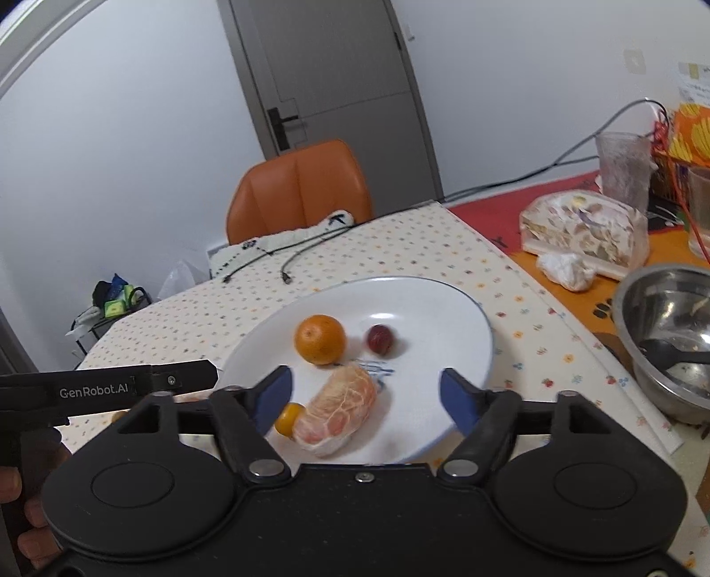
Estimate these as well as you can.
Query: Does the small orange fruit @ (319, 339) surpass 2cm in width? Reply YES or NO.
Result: YES
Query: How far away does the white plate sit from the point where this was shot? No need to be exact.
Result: ~26cm
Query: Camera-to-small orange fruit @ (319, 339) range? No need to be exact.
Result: ~26cm
